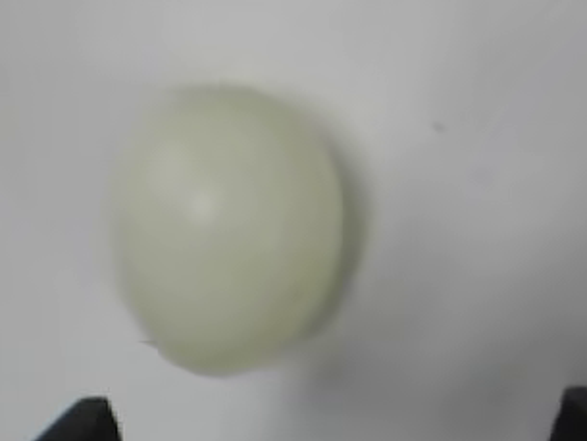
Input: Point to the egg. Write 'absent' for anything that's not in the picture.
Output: [231, 226]
